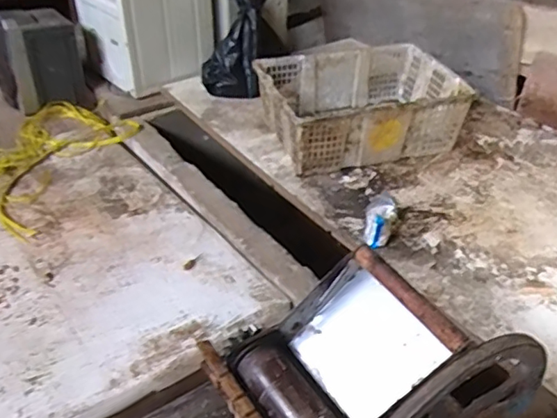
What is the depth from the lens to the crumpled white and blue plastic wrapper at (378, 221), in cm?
115.6
